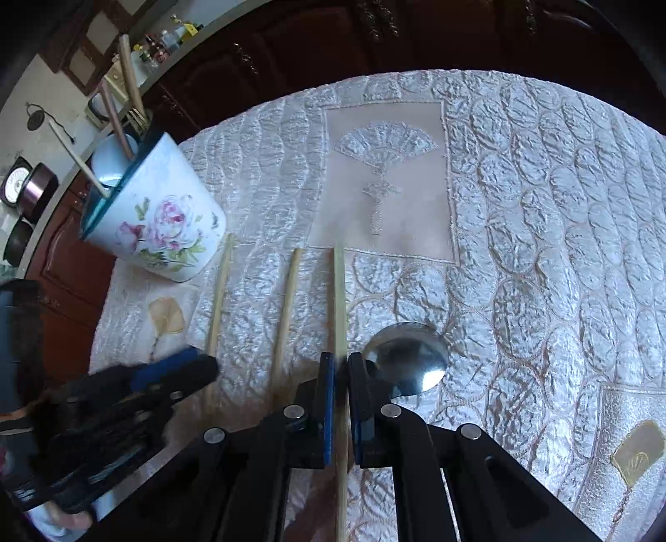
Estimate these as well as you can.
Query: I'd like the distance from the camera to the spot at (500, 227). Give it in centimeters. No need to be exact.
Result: Looks like 13 centimeters.
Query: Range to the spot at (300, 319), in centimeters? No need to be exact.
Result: The camera is 15 centimeters from the spot at (300, 319).
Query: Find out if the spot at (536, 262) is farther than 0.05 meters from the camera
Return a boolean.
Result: true
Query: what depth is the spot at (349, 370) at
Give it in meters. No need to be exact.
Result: Its depth is about 0.11 meters.
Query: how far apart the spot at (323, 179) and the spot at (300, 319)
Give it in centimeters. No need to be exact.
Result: Approximately 11 centimeters.
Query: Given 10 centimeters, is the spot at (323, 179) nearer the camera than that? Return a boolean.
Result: false
